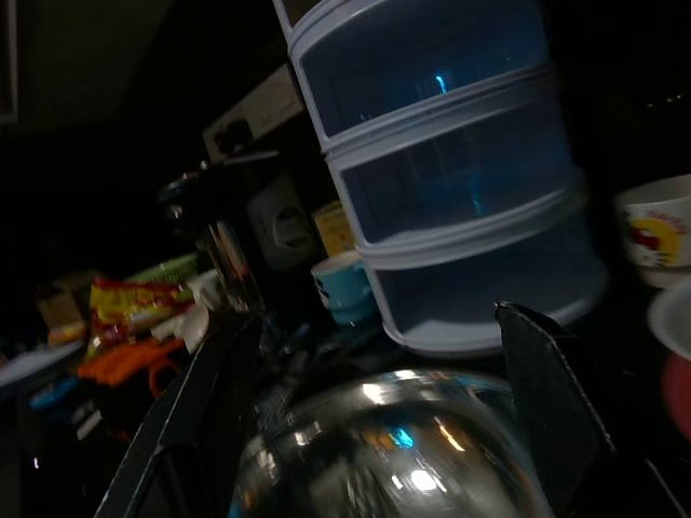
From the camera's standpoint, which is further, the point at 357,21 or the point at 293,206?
the point at 293,206

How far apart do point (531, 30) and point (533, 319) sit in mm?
414

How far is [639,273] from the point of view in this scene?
15.60 inches

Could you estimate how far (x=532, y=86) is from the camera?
343mm

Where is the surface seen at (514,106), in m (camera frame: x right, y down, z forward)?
(0.132, -0.113, 0.339)

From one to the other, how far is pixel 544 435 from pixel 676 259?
36.7cm

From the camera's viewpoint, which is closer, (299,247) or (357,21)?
(357,21)

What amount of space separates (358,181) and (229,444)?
0.367 metres

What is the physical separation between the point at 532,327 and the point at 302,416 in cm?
18.4

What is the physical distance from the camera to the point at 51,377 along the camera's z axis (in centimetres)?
95.6

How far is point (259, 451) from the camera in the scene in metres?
0.237

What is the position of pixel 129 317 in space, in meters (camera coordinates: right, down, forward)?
(-0.432, 0.133, 0.878)

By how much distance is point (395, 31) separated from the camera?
1.300 feet

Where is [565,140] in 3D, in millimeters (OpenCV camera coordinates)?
(215, -108, 426)

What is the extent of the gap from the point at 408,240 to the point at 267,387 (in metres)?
0.220

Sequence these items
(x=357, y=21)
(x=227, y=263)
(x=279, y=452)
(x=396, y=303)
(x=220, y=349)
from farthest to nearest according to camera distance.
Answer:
(x=227, y=263) → (x=396, y=303) → (x=357, y=21) → (x=279, y=452) → (x=220, y=349)

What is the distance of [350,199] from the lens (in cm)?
42.2

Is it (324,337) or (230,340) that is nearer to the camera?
(230,340)

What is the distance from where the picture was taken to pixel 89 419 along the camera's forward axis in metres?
0.576

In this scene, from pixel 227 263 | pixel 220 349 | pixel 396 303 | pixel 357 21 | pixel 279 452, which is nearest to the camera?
pixel 220 349

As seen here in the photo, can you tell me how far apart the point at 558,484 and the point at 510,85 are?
323 mm

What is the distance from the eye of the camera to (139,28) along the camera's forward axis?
90.3cm

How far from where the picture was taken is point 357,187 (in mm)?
427
